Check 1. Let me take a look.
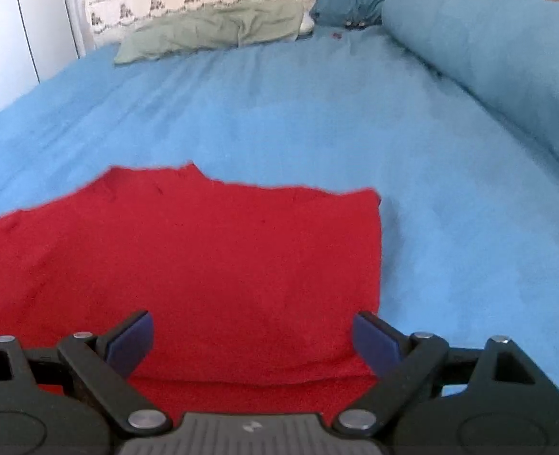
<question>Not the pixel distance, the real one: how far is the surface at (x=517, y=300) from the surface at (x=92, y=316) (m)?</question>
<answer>0.283 m</answer>
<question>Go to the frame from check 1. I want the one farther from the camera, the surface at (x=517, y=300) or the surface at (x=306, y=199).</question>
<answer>The surface at (x=306, y=199)</answer>
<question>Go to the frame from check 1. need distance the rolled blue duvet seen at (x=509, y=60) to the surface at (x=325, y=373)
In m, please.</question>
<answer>0.432 m</answer>
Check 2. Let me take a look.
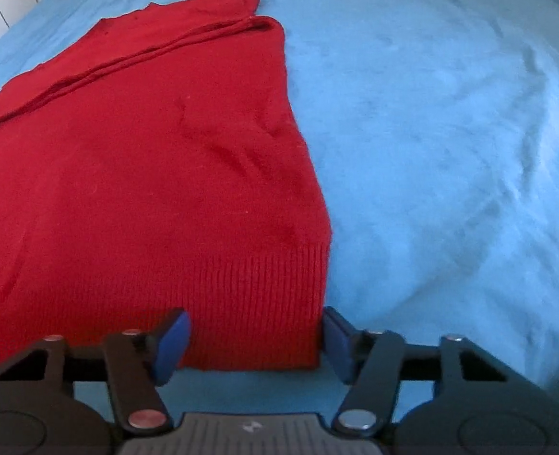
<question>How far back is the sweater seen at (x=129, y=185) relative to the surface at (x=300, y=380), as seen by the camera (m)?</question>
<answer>0.070 m</answer>
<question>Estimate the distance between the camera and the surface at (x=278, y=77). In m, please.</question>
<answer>0.256 m</answer>
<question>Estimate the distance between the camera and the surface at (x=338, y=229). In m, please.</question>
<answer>0.166 m</answer>
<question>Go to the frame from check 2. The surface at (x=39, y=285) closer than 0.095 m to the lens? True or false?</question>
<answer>False</answer>
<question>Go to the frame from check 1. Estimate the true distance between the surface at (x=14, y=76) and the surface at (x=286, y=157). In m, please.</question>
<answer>1.300 m</answer>
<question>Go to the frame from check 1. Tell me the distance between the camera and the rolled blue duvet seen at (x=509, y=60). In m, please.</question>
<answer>0.347 m</answer>
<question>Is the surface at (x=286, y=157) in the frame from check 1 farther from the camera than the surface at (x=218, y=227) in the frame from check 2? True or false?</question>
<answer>True</answer>
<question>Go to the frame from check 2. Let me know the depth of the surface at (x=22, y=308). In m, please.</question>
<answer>0.158 m</answer>
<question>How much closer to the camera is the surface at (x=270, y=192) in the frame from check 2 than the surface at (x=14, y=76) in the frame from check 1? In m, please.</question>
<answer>0.833 m</answer>
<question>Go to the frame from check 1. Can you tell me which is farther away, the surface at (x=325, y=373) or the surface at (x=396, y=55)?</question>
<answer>The surface at (x=396, y=55)</answer>
